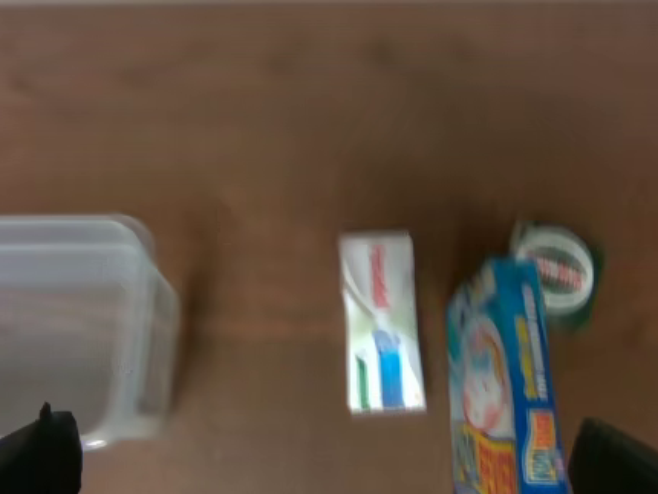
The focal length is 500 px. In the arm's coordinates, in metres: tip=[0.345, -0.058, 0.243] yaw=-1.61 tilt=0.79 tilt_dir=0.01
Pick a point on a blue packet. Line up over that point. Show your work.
Blue packet: at (507, 456)
Going straight down, the gripper lands at: (347, 459)
Gap right in the picture ~ 0.081 m
Gap up in the picture ~ 0.000 m
Picture right, in the arm's axes = (cos(yaw), sin(yaw)) = (cos(-1.61), sin(-1.61)) = (-0.039, -0.999)
Picture up, in the arm's axes = (-sin(yaw), cos(yaw)) = (0.999, -0.039)
Move = gap right * picture right + gap up * picture up = 0.081 * (-0.039, -0.999) + 0.000 * (0.999, -0.039) = (-0.003, -0.081) m
Goal = tip + move = (0.345, -0.058) + (-0.003, -0.081) = (0.342, -0.139) m
Length of the move = sqrt((-0.003)**2 + (-0.081)**2) = 0.081 m
Lined up before the move (within 0.02 m)? 0.081 >= 0.02, so no
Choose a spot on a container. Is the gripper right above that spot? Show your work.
Container: at (51, 289)
Going straight down, the gripper lands at: (347, 459)
Gap right in the picture ~ -0.226 m
Gap up in the picture ~ 0.121 m
Picture right, in the arm's axes = (cos(yaw), sin(yaw)) = (cos(-1.61), sin(-1.61)) = (-0.039, -0.999)
Picture up, in the arm's axes = (-sin(yaw), cos(yaw)) = (0.999, -0.039)
Move = gap right * picture right + gap up * picture up = -0.226 * (-0.039, -0.999) + 0.121 * (0.999, -0.039) = (0.130, 0.221) m
Goal = tip + move = (0.345, -0.058) + (0.130, 0.221) = (0.475, 0.163) m
Length of the move = sqrt(0.130**2 + 0.221**2) = 0.256 m
Lined up (within 0.02 m)? 0.256 >= 0.02, so no
